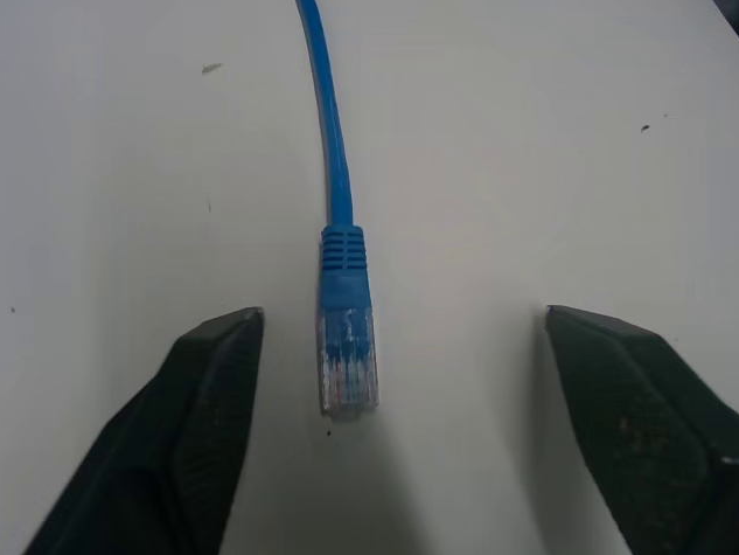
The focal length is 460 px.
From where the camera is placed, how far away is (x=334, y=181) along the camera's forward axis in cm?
11.1

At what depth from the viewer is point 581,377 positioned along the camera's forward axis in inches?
3.27

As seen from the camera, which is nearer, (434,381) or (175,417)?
(175,417)

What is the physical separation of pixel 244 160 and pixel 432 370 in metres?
0.069

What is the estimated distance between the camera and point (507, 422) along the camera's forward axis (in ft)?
0.311

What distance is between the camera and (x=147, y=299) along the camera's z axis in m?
0.102

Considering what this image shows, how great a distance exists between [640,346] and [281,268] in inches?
2.83

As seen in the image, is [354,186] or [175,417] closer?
[175,417]

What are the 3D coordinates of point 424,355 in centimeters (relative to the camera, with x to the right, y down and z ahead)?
(1.2, 1.7, 9.9)

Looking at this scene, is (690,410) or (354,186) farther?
(354,186)

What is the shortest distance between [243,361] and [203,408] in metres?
0.019

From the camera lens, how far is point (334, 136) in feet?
0.382

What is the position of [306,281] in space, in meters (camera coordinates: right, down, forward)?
(-0.014, 0.001, 0.104)

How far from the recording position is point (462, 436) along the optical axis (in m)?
0.093

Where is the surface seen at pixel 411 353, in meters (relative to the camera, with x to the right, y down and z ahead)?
(0.009, 0.016, 0.099)

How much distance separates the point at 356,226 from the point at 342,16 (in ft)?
0.234

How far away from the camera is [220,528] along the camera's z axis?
0.072m

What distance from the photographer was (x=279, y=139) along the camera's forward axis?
0.118 metres

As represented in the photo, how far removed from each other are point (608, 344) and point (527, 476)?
3.3 cm

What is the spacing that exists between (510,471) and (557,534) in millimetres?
14

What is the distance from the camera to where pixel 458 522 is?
0.287 feet
